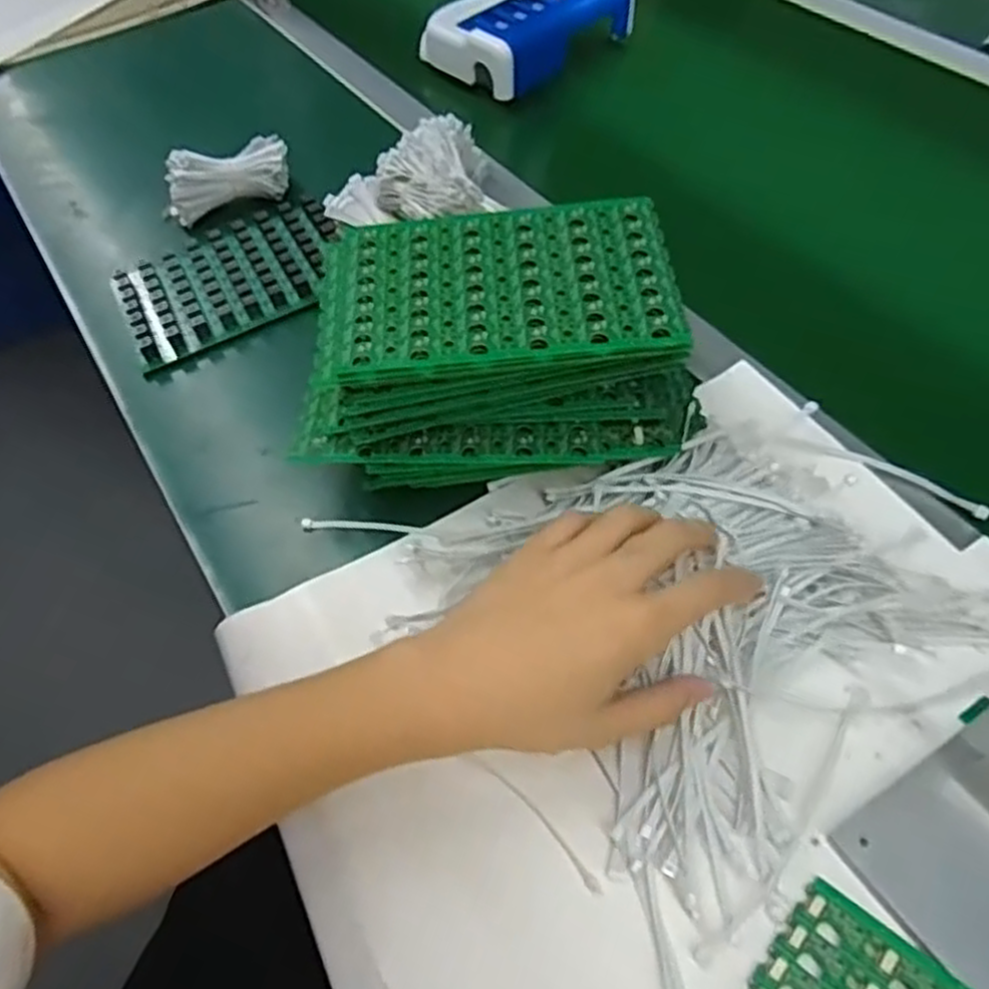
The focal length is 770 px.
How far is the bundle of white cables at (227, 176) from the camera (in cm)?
67.7
